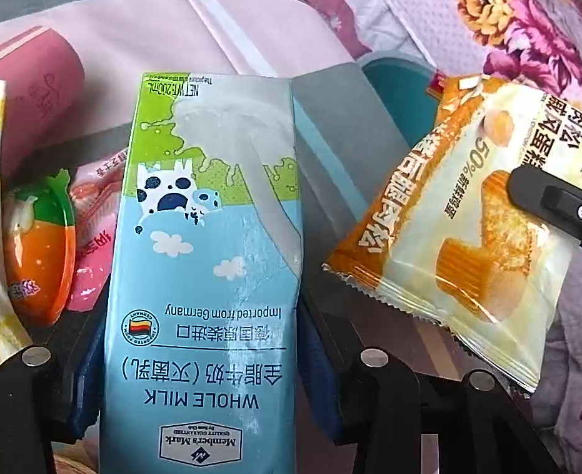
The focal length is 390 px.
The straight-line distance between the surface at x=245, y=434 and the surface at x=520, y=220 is 14.0 cm.
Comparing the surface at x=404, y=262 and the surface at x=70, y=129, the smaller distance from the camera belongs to the surface at x=404, y=262.
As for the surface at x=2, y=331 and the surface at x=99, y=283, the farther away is the surface at x=99, y=283.
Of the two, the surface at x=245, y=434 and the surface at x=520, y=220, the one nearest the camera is the surface at x=245, y=434.
